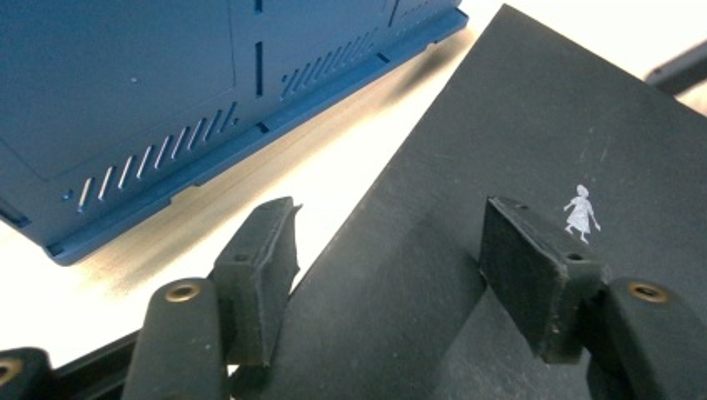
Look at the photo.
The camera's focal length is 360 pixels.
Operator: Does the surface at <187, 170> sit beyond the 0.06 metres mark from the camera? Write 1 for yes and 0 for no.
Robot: 1
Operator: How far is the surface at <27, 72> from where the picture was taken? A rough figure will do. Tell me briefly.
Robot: About 0.07 metres from the camera.
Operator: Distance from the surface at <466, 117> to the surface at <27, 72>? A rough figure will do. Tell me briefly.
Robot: Best guess: 0.14 metres.
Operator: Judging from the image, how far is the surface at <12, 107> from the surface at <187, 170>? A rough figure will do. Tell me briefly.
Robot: They're about 0.06 metres apart.
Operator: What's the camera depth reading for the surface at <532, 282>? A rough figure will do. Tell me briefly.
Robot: 0.08 metres.
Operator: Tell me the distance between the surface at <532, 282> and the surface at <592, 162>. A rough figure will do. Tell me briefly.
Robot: approx 0.11 metres
